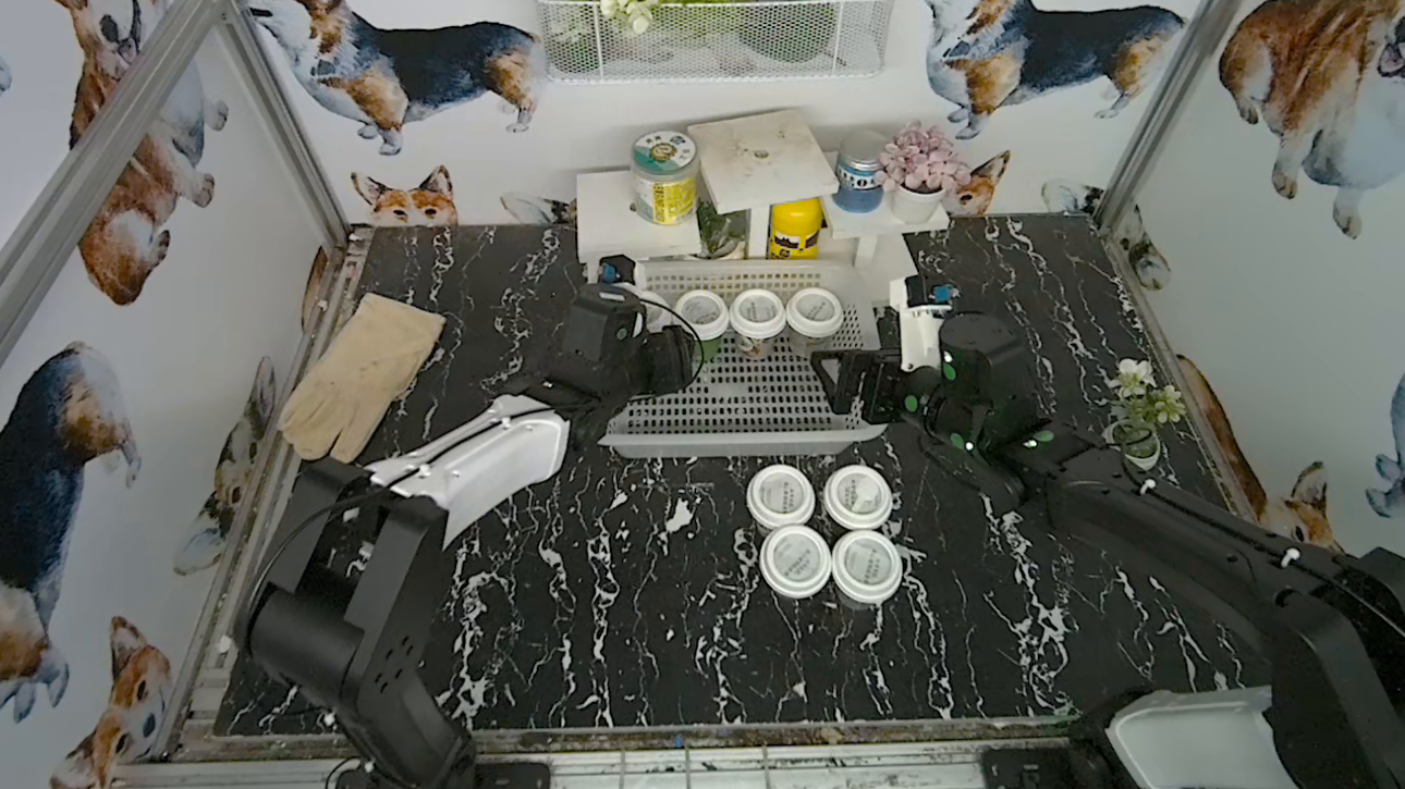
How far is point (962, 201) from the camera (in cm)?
126.7
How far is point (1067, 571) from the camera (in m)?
0.898
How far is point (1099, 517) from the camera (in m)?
0.579
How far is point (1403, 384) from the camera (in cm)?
78.1
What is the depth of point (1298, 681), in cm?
44.2
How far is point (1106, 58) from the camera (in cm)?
107.7
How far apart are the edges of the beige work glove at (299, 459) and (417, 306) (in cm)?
24.7
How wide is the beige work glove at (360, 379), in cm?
15.4
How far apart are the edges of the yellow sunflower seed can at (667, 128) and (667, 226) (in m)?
0.119
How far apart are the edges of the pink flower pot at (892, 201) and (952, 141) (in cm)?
9.6
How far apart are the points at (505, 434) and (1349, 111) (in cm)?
89.3
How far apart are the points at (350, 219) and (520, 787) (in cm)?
84.5
